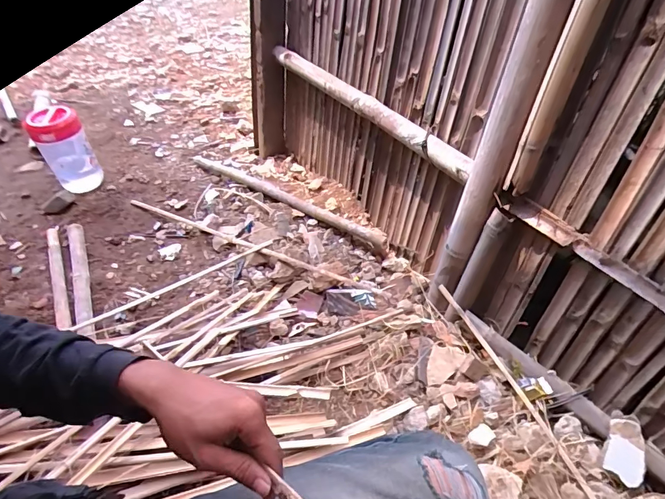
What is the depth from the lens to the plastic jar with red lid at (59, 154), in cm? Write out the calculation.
Edges: (44, 108), (86, 192)
Actual size parallel to the image plane: about 34.1 cm
Size in pixels = sqrt((86 - 44)^2 + (192 - 108)^2) = 94 px
Focal length: about 410 px
Distance from the camera = focal length * actual size / size in pixels = 410 * 34.1 / 94 = 148.7 cm
